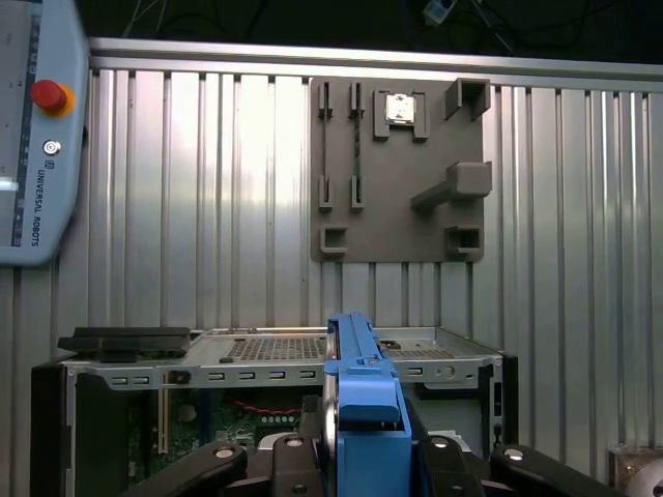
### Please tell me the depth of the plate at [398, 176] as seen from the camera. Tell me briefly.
Looks like 19.0 inches.

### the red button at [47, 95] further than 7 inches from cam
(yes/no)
Yes.

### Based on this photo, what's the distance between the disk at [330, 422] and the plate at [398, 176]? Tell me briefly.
Close to 15.4 inches.

